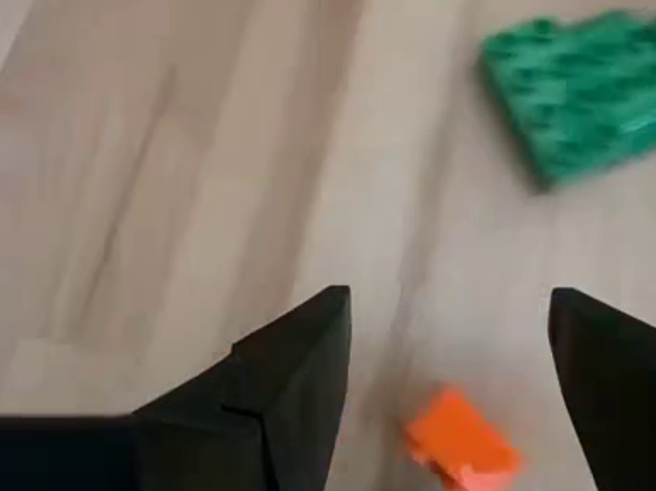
Is the horizontal gap from the small orange block at (459, 444) to the right edge bigger than half the image width?
No.
If the photo were mistakenly rotated 180 degrees and then flipped top-to-bottom, which side of centre would the small orange block at (459, 444) be on, right or left?
Left.
